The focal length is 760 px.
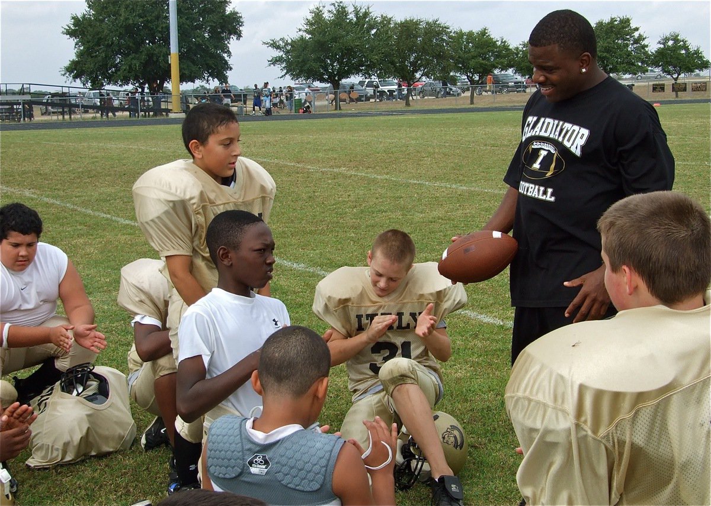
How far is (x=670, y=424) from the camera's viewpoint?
1.65m

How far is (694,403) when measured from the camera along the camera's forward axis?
164cm

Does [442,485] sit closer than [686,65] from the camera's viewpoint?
Yes

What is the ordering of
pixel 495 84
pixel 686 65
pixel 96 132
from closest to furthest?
pixel 96 132
pixel 495 84
pixel 686 65

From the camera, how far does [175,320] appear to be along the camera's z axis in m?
3.42

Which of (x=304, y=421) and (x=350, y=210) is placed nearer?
(x=304, y=421)

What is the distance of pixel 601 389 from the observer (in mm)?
1625

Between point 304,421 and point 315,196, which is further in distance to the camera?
point 315,196

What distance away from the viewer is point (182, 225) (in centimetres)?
335

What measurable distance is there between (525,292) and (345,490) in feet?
5.02

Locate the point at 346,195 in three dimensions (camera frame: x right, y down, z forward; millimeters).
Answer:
(-130, -813, 10680)

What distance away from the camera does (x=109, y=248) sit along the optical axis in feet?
25.8

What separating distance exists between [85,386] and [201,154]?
1.37m

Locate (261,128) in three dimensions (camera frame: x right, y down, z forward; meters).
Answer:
(-3.03, -4.02, 24.39)

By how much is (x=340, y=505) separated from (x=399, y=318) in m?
1.60

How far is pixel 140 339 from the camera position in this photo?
3.57 metres

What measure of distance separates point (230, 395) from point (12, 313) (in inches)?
66.5

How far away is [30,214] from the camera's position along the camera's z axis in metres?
3.92

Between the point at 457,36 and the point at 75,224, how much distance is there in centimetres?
5322

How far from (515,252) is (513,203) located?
291mm

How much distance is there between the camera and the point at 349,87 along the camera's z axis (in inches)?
1984

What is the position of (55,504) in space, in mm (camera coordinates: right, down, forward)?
(-1303, 1095, 3285)

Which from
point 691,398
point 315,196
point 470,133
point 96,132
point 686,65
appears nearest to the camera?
point 691,398
